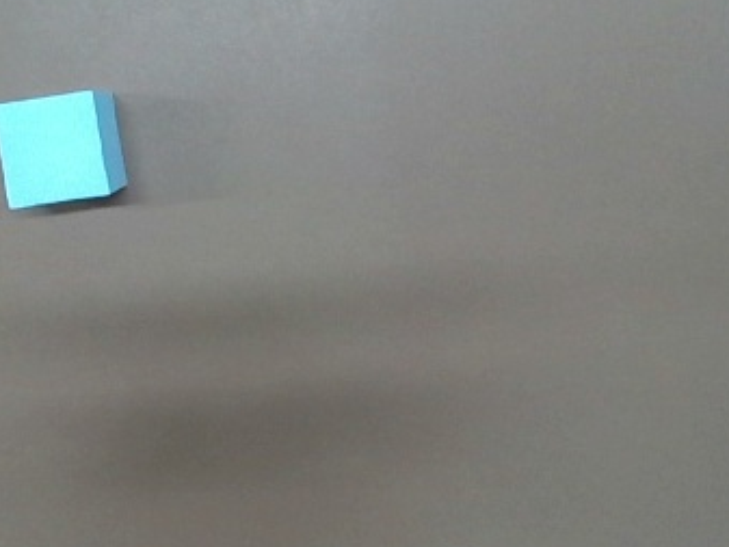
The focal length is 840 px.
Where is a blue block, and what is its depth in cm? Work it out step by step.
Pixel: (59, 139)
Edges: (50, 95), (67, 200)
Apparent size = sqrt((67 - 50)**2 + (200 - 95)**2) = 106 px
Real size ~ 6.0 cm
Depth = focal length * real size / apparent size = 840 * 6.0 / 106 = 47.5 cm
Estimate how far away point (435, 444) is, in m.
0.563
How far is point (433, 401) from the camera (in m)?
0.559
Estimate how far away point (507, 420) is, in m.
0.560
